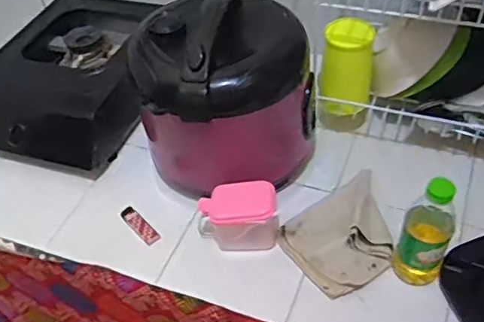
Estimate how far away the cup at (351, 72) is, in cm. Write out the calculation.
Edge pixels: (350, 17), (342, 116)
Real span ≈ 16.3 cm
Span in pixels = √((350 - 342)² + (116 - 17)²) = 99 px
Focal length ≈ 510 px
Depth = focal length · real span / span in pixels = 510 · 16.3 / 99 = 84.0 cm
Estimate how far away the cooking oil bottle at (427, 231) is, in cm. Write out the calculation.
Edge pixels: (445, 177), (409, 284)
Real span ≈ 14.4 cm
Span in pixels = √((445 - 409)² + (284 - 177)²) = 113 px
Depth = focal length · real span / span in pixels = 510 · 14.4 / 113 = 65.0 cm
